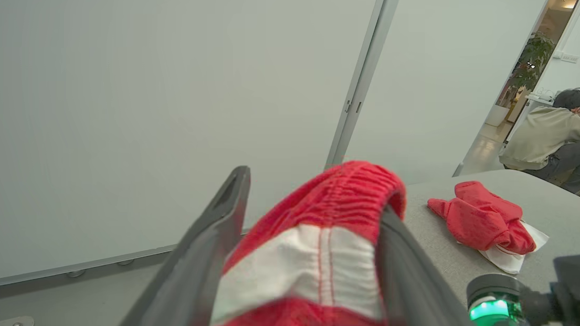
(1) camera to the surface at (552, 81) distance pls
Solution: 2.695 metres
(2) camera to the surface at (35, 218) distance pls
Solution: 0.463 metres
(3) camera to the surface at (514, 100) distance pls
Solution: 3.516 metres
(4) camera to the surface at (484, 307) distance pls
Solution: 0.167 metres
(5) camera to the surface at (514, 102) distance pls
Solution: 3.516 metres
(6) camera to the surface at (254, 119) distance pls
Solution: 0.608 metres
